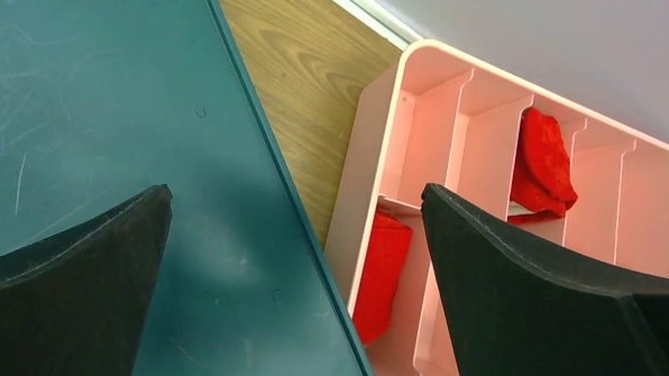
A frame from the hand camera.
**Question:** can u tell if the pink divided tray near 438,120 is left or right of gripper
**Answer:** The pink divided tray near 438,120? right.

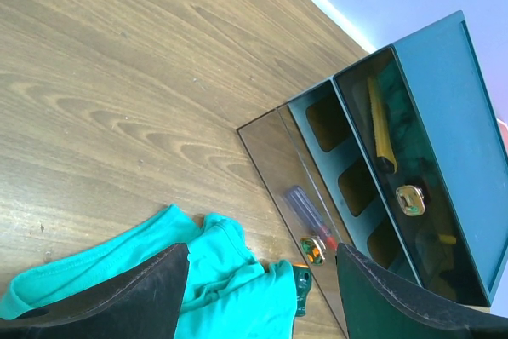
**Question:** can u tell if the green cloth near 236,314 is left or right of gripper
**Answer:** The green cloth near 236,314? left.

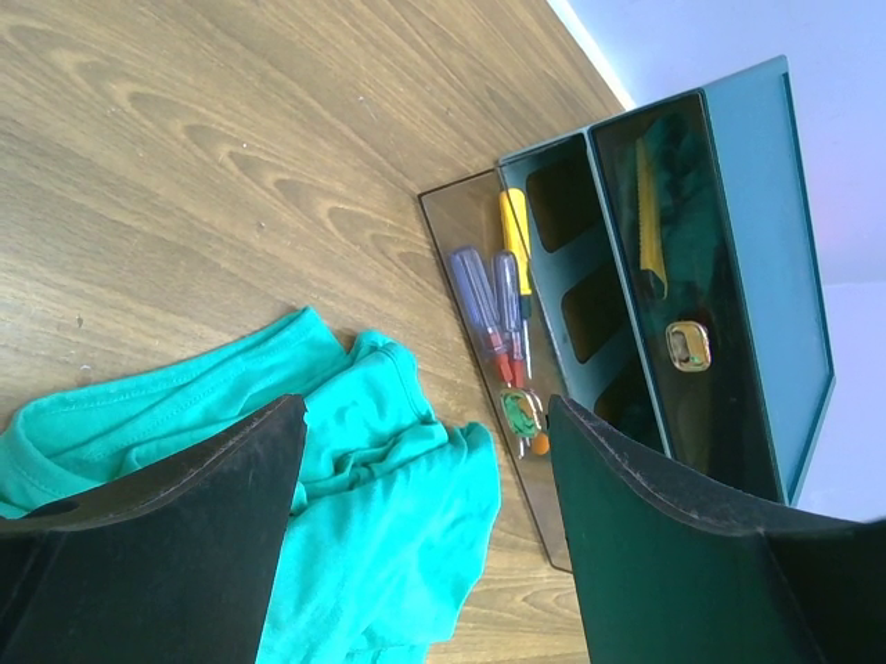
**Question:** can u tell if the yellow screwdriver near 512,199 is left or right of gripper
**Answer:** The yellow screwdriver near 512,199? right.

